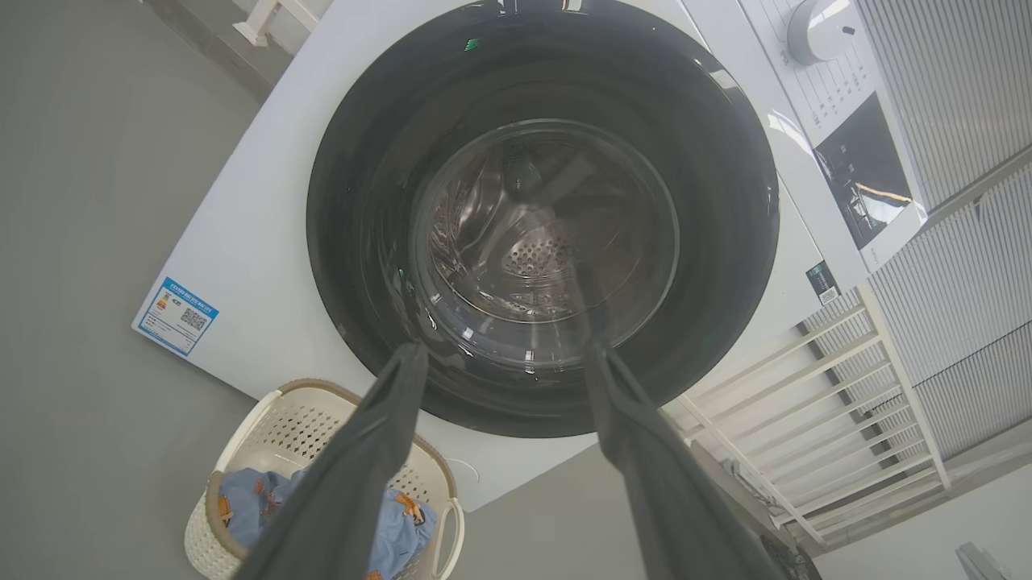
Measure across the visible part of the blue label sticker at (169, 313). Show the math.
True size ≈ 6.4 cm
Endpoints: (152, 302), (202, 335)
Size in the image = √((202 - 152)² + (335 - 302)²) = 60 px
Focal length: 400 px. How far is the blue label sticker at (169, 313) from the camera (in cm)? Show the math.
Depth = focal length × true size / size in the image = 400 × 6.4 / 60 = 42.7 cm
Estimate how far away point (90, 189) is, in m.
0.549
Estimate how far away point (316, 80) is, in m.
0.326
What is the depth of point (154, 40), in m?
0.869
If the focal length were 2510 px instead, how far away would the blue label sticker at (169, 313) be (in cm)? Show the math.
Depth = focal length × true size / size in the image = 2510 × 6.4 / 60 = 267.7 cm
